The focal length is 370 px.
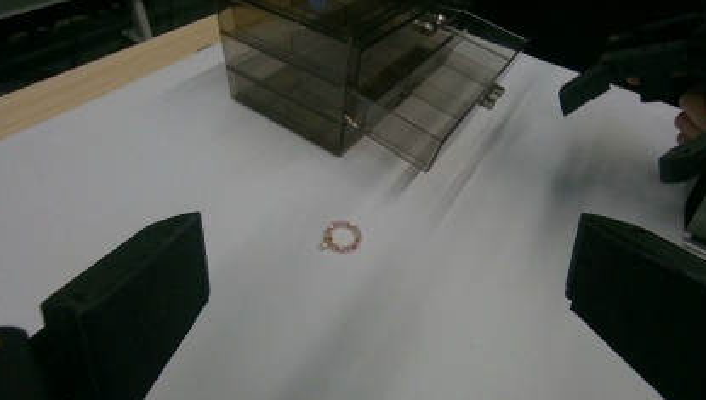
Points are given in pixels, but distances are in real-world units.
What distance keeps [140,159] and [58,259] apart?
3.81 inches

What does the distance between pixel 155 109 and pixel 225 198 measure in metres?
0.13

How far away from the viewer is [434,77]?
425mm

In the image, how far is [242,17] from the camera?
0.29 meters

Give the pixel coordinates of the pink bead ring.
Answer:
(342, 235)

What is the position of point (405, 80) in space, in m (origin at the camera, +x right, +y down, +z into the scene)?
(0.051, -0.115, 0.356)

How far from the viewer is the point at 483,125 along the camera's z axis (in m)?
0.38

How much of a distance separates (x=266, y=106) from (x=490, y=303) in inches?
9.85

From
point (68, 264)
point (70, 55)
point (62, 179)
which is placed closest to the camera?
point (68, 264)

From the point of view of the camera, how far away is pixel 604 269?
0.08m

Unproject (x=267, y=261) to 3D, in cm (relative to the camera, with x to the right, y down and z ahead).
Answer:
(-5.8, 4.2, 25.3)

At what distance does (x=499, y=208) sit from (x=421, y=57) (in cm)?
16.5

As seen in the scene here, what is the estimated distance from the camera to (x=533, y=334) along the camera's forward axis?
0.24m

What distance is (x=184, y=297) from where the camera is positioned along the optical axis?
77mm

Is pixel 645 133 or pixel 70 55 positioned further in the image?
pixel 70 55

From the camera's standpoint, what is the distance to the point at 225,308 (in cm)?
22.9

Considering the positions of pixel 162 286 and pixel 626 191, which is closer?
pixel 162 286

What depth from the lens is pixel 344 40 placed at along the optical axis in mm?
249
